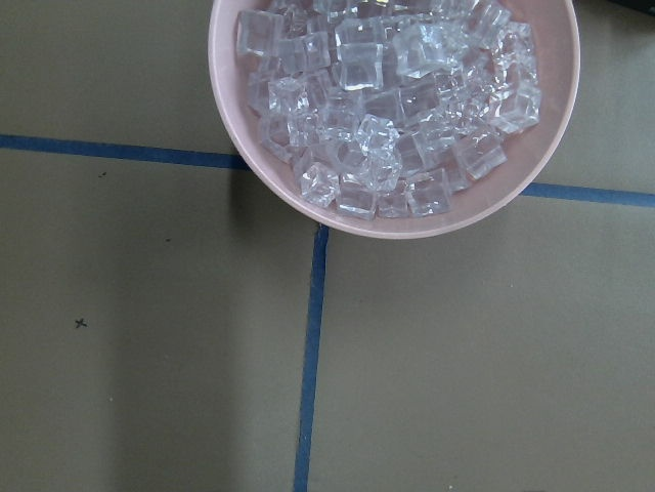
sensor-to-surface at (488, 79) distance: 29.0 centimeters.
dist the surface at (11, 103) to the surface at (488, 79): 32.7 centimeters.
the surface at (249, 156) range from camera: 25.4 centimeters.
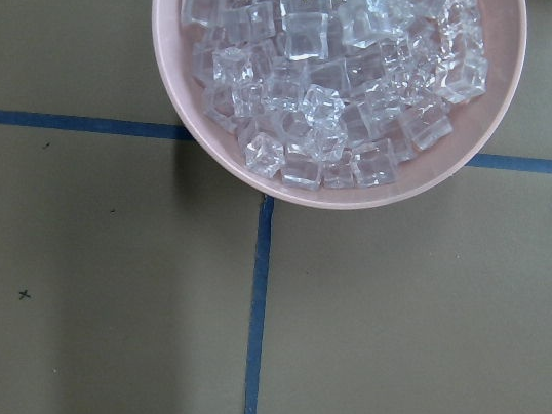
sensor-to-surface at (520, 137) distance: 35.7 centimeters.
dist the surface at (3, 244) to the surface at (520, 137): 38.6 centimeters.
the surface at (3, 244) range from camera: 33.6 centimeters.
